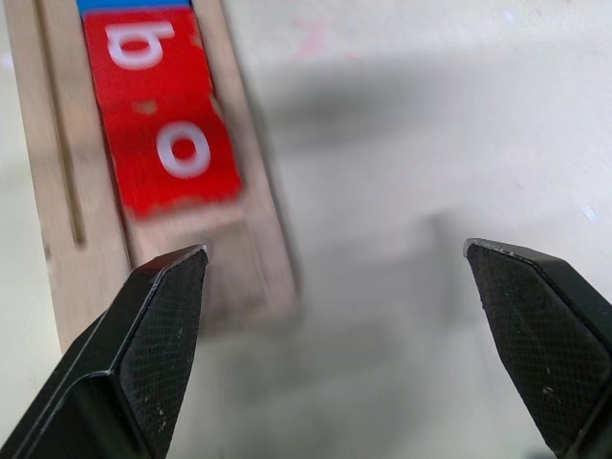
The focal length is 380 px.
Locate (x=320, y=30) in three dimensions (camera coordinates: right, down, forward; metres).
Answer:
(0.008, -0.083, 0.157)

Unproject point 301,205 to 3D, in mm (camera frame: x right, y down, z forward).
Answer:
(0, -8, 134)

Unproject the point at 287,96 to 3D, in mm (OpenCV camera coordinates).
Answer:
(-5, -50, 143)

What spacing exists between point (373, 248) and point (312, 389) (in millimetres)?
53

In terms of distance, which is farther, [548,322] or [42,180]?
[42,180]

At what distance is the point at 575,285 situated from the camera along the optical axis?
0.069 meters

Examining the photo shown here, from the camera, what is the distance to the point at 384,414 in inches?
4.84

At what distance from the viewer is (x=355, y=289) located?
132mm

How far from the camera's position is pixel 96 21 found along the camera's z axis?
117mm

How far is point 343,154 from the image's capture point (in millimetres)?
144

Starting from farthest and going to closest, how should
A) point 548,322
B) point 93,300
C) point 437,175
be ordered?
point 437,175 → point 93,300 → point 548,322

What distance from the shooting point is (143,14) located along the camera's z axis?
0.396ft

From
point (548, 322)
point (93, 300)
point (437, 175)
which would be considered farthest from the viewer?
point (437, 175)

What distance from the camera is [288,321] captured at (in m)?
0.123

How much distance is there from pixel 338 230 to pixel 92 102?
0.292 feet

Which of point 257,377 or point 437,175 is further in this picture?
point 437,175

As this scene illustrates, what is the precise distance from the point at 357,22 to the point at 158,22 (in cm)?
8.5

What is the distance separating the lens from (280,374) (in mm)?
118

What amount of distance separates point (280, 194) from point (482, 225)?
0.082 m

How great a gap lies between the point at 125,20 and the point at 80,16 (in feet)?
0.047

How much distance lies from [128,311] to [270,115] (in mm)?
94

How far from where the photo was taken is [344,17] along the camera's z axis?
0.529ft
